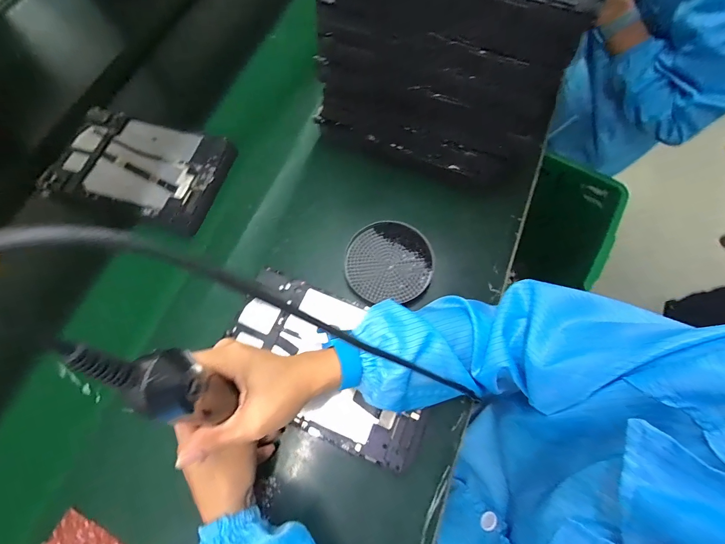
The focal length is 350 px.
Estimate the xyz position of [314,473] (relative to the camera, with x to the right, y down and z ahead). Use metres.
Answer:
(-0.052, 0.219, 0.375)

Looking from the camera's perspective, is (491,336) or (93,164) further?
(93,164)

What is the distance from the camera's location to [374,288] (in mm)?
436

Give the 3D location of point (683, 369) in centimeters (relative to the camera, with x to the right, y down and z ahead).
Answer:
(19.0, 5.7, 20.5)

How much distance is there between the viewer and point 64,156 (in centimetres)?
50.0

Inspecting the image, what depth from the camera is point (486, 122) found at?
1.250 ft

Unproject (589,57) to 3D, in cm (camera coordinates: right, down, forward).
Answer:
(41.9, -39.5, 63.7)

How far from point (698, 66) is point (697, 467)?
0.522 metres

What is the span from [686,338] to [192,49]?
2.909ft

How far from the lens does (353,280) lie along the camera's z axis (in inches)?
17.34

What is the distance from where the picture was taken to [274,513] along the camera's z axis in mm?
363

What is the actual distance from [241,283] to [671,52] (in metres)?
0.680

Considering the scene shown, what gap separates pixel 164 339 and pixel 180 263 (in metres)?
0.099

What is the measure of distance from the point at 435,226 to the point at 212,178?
0.327 metres

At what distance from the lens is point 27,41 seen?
70.4 cm

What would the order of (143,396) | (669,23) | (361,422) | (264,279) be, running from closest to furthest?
(143,396)
(361,422)
(264,279)
(669,23)

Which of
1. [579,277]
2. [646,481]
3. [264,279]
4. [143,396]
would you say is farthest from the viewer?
[579,277]

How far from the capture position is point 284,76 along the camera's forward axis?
55.4 cm

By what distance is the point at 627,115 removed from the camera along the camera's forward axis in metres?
0.583

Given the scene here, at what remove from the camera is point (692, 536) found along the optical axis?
0.170 m

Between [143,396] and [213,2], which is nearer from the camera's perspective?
[143,396]

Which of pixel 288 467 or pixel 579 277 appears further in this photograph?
pixel 579 277

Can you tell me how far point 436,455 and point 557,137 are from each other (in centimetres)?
72.6
